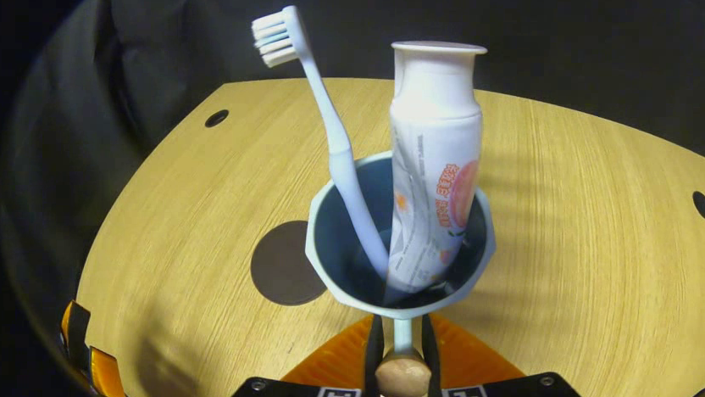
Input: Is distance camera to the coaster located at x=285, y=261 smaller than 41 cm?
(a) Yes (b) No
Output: a
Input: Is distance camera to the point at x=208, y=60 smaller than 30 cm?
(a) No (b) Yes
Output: a
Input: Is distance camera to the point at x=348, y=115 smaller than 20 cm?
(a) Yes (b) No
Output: b
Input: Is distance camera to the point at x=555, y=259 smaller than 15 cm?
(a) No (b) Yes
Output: a
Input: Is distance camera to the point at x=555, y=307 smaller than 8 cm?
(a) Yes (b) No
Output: b
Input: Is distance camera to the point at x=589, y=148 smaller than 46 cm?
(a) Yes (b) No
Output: a
